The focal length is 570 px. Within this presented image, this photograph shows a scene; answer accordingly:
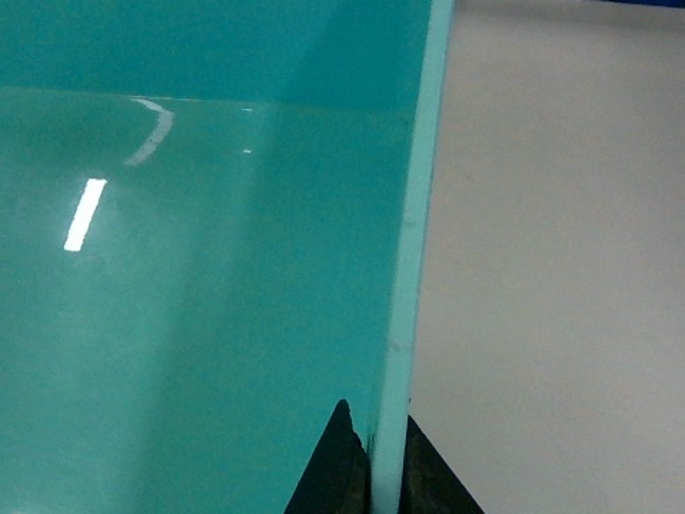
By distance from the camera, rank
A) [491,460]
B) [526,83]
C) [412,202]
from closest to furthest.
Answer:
1. [412,202]
2. [491,460]
3. [526,83]

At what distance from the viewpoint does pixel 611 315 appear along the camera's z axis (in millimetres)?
331

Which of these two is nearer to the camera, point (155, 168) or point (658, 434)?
point (155, 168)

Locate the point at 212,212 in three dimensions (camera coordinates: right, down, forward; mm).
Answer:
(-46, -15, 200)

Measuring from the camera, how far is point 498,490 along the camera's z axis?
278 mm

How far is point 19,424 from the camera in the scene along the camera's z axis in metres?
0.177

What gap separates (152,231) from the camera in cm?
19.9

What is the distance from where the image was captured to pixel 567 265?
346 mm

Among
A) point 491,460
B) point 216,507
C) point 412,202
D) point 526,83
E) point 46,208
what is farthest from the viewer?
point 526,83

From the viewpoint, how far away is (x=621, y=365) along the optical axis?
0.317m

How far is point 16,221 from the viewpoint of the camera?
204 mm

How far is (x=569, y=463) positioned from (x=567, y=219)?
149 mm

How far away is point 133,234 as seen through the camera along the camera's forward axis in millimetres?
199

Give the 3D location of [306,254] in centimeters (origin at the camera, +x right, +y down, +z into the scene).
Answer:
(-1.2, -0.1, 19.3)

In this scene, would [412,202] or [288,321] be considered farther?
[288,321]

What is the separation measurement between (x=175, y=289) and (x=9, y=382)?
62mm

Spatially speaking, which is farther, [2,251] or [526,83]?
[526,83]

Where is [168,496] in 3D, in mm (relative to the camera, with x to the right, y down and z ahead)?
(-52, 71, 165)

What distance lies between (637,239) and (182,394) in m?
0.296

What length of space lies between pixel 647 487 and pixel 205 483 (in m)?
0.231

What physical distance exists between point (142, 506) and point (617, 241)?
1.007 ft

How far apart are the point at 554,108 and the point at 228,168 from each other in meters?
0.282

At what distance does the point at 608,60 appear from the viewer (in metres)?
0.425
